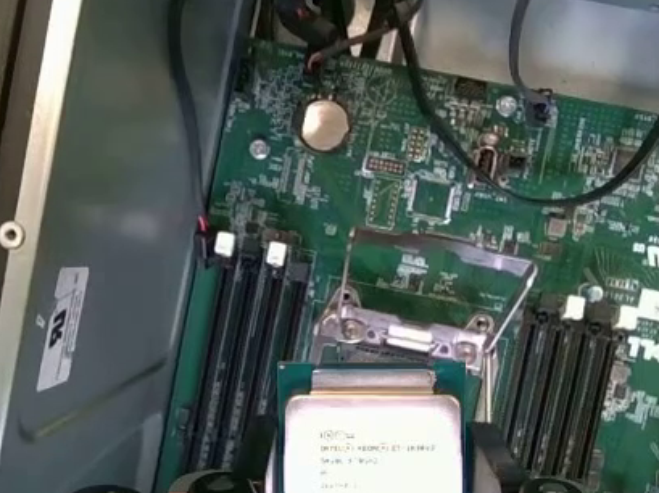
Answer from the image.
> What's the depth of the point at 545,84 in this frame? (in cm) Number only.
27.1
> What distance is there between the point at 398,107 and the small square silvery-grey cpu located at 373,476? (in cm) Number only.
16.4
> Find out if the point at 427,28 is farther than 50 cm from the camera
no
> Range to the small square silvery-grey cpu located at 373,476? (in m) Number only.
0.136
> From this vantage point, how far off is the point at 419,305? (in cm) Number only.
25.9
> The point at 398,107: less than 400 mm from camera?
yes
